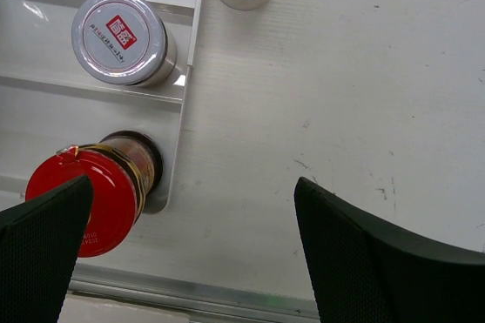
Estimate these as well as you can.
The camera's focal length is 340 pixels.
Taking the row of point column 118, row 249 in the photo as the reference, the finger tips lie above it.
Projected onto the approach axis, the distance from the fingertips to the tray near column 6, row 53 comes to 19 centimeters.
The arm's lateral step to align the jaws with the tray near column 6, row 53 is 18 centimeters to the left.
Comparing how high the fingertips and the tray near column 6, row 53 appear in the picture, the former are lower.
